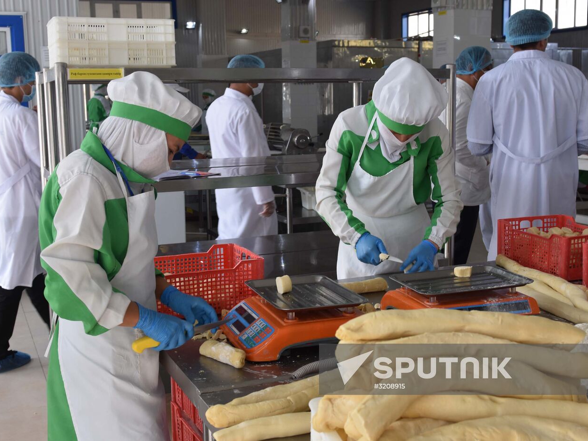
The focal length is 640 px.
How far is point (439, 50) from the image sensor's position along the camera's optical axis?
23.4 feet

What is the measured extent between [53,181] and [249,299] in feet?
1.96

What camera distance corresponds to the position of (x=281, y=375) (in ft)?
4.98

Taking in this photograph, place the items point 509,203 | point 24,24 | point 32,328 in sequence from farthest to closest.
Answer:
point 24,24 → point 32,328 → point 509,203

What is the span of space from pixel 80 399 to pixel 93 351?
14 centimetres

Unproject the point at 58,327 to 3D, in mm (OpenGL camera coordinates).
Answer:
(-678, -307, -1829)

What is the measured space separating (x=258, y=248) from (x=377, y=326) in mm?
2958

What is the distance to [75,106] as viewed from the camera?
537 cm

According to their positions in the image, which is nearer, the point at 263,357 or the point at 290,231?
the point at 263,357

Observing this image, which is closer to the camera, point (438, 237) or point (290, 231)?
point (438, 237)

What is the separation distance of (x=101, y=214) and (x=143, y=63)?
158 centimetres

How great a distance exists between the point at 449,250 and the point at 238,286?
1.50 m

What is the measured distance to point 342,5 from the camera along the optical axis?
14.0m

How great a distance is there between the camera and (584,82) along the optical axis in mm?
3381

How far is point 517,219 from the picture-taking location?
248 cm

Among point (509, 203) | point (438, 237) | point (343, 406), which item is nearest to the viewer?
point (343, 406)

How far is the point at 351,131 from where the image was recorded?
242 centimetres

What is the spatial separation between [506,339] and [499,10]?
1308 centimetres

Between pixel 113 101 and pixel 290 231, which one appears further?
pixel 290 231

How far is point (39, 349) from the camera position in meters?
4.09

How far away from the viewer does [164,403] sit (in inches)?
73.2

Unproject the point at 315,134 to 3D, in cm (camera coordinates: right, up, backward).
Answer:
(27, 107, -793)

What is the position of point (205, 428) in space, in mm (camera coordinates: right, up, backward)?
(-199, -468, -1431)
